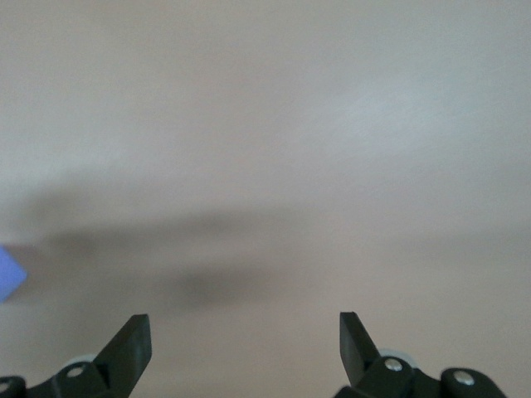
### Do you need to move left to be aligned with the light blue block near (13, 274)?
yes

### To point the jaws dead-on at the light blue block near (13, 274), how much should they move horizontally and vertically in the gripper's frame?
Left: 12.3 in and down: 2.5 in.

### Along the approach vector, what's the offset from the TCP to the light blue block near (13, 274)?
Approx. 9.5 in.

